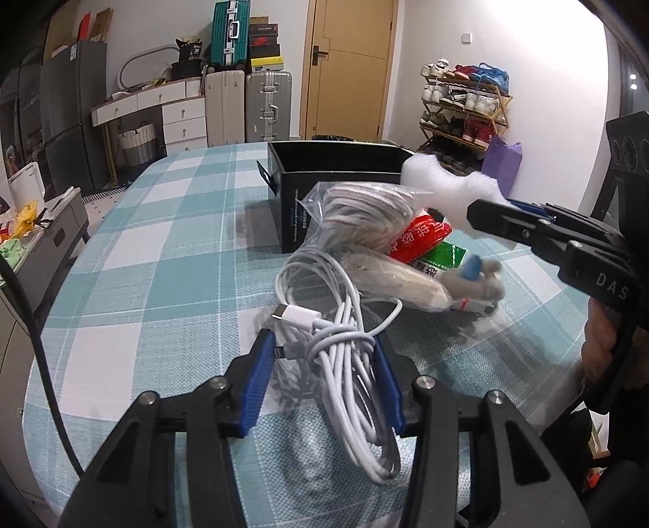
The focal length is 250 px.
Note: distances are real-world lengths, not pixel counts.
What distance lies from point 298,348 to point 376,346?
36 millimetres

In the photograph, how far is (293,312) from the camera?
0.110m

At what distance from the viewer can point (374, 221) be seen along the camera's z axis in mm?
125

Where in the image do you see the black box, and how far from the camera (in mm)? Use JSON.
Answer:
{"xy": [292, 203], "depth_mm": 189}

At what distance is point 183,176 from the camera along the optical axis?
14.27 inches

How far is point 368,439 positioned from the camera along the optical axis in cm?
7.8

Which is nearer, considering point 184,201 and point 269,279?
point 269,279

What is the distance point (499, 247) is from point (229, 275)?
1.053 feet

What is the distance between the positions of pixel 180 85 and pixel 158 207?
174.2 cm

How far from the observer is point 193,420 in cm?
5.6

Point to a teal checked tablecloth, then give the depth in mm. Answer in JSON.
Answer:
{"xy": [162, 252], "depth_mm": 205}

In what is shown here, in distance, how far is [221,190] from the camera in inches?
12.52

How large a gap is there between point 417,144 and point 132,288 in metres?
2.463

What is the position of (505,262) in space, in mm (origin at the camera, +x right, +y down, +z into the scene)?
(221, -9, 243)

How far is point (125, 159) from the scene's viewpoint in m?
1.374

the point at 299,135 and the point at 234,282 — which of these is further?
the point at 299,135

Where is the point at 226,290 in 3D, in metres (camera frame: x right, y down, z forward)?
(-0.073, 0.015, 0.178)

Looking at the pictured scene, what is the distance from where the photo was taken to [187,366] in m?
0.127
